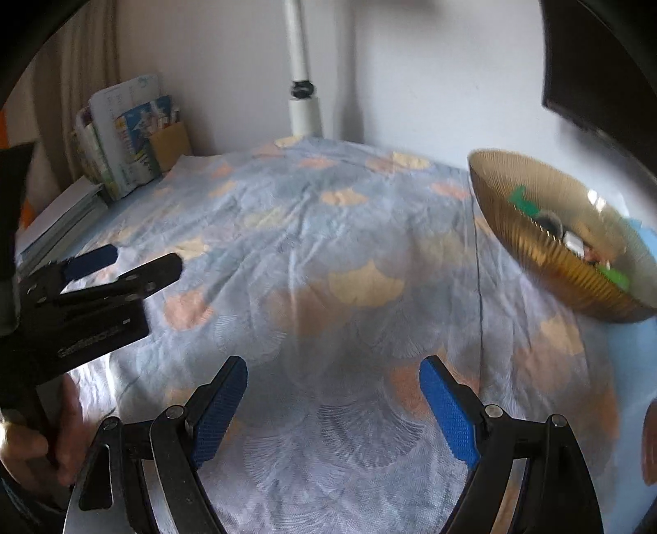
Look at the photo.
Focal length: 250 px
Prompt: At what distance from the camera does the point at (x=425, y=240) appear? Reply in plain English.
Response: That's 21.9cm.

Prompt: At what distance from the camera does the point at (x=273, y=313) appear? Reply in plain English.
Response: That's 17.5cm.

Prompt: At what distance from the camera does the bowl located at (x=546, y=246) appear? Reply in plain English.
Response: That's 11.3cm.

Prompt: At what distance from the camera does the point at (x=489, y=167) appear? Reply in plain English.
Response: That's 23.0cm.

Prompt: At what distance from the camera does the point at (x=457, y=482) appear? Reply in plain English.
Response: That's 8.9cm.

